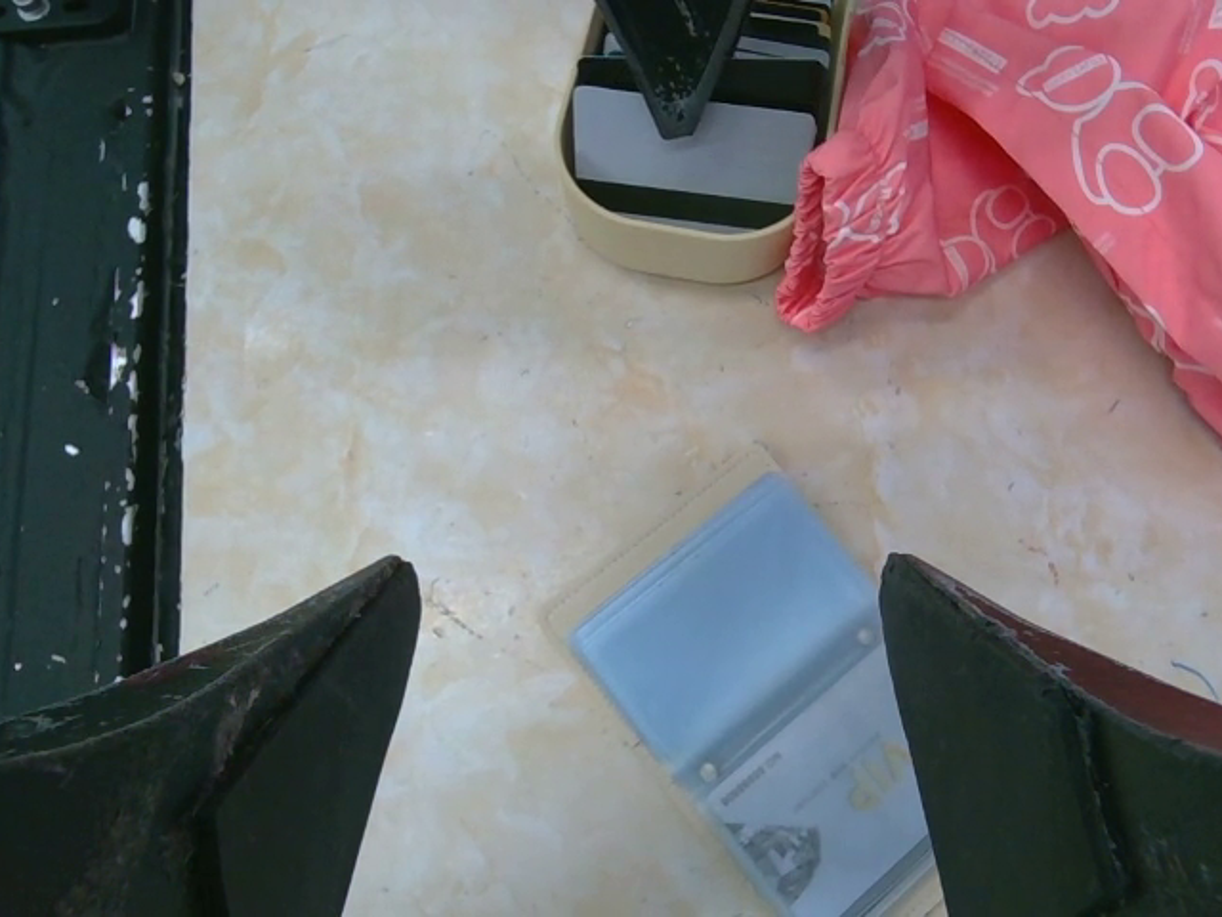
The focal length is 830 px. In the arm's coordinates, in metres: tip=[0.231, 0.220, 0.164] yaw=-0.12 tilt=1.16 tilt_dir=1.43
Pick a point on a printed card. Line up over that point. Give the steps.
Printed card: pixel (797, 812)
Where the gripper would land: (641, 643)
Error right in the image ≈ 0.052 m
Error up in the image ≈ -0.054 m
Image right, in the arm's axes = (cos(yaw), sin(yaw)) = (cos(-0.12), sin(-0.12)) = (0.993, -0.120)
Image up, in the arm's axes = (-sin(yaw), cos(yaw)) = (0.120, 0.993)
Move = error right · image right + error up · image up = 0.052 · (0.993, -0.120) + (-0.054) · (0.120, 0.993) = (0.045, -0.060) m
New position = tip + move = (0.231, 0.220) + (0.045, -0.060) = (0.276, 0.160) m
Length of the move = √(0.045² + (-0.060)²) = 0.075 m
Already lined up (within 0.02 m)? 0.075 ≥ 0.02, so no
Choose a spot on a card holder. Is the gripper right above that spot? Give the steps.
Card holder: pixel (757, 669)
Where the gripper would land: (641, 643)
Error right in the image ≈ 0.040 m
Error up in the image ≈ -0.008 m
Image right, in the arm's axes = (cos(yaw), sin(yaw)) = (cos(-0.12), sin(-0.12)) = (0.993, -0.120)
Image up, in the arm's axes = (-sin(yaw), cos(yaw)) = (0.120, 0.993)
Move = error right · image right + error up · image up = 0.040 · (0.993, -0.120) + (-0.008) · (0.120, 0.993) = (0.039, -0.013) m
New position = tip + move = (0.231, 0.220) + (0.039, -0.013) = (0.270, 0.207) m
Length of the move = √(0.039² + (-0.013)²) = 0.041 m
Lined up (within 0.02 m)? 0.041 ≥ 0.02, so no
